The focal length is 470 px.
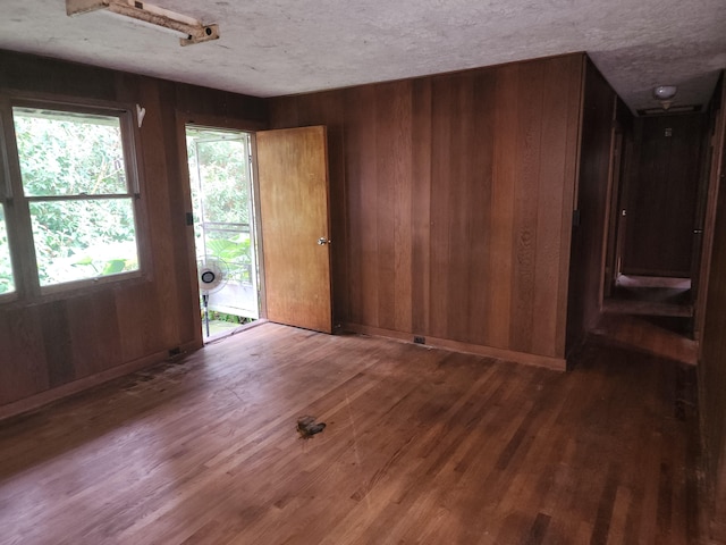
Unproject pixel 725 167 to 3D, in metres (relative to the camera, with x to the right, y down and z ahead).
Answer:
(2.37, -0.69, 3.07)

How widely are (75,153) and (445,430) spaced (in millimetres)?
3232

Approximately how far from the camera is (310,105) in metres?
4.71

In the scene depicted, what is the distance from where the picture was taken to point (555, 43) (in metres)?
3.09

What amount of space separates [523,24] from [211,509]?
10.0 feet

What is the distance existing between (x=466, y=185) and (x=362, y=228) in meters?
1.15

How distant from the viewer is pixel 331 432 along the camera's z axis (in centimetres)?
284

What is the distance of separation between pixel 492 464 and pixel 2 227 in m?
3.36

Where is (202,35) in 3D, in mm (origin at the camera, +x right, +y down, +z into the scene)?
(-886, -1306, 2586)

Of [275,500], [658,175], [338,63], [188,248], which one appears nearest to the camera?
[275,500]

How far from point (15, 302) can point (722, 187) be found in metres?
4.68

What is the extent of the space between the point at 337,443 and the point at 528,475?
3.43ft

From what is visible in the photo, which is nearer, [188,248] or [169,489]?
[169,489]

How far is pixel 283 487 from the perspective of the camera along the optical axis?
7.66ft

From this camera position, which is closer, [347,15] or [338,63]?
[347,15]

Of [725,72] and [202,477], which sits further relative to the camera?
[725,72]

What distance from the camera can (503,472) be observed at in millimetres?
2410

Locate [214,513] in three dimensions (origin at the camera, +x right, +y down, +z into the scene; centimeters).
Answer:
(-68, 111, 215)

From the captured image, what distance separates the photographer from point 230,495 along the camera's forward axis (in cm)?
228

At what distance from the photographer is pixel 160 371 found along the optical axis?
3.84 meters

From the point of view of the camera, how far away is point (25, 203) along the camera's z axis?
314 centimetres

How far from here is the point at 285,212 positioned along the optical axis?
15.9 ft

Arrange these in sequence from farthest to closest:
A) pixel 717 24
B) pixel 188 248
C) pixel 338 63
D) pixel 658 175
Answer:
pixel 658 175 > pixel 188 248 > pixel 338 63 > pixel 717 24
